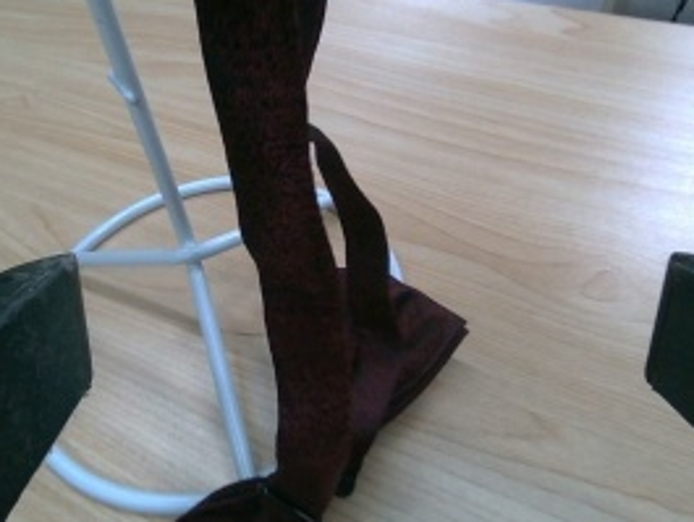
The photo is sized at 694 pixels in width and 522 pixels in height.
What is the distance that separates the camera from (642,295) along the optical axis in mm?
196

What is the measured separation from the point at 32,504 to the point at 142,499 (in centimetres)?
3.5

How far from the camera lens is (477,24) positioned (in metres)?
0.319

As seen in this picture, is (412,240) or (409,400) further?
(412,240)

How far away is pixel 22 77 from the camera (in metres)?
0.317

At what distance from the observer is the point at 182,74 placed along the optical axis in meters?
0.308

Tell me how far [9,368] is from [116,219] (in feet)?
0.567

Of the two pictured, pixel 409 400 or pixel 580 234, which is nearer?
pixel 409 400

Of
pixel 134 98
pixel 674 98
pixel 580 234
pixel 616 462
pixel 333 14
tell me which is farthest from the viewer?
pixel 333 14

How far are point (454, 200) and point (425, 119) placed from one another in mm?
56

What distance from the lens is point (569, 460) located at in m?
0.163

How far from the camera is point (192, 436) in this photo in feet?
0.571

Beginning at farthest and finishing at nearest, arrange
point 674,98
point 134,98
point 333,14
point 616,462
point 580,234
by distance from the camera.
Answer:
1. point 333,14
2. point 674,98
3. point 580,234
4. point 616,462
5. point 134,98

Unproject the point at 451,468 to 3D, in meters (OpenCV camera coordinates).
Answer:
(0.029, 0.058, 0.164)

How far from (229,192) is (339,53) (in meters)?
0.120

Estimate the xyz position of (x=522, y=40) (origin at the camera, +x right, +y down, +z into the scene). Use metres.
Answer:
(0.094, -0.118, 0.305)

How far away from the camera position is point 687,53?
285 millimetres

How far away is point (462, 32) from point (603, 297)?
7.24 inches

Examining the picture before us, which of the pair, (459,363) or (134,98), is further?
(459,363)

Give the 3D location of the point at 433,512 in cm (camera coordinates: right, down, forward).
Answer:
(2.3, 6.8, 15.7)

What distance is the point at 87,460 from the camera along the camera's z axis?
17.1cm

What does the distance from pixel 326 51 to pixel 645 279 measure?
20.3 centimetres

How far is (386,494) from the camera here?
161 mm
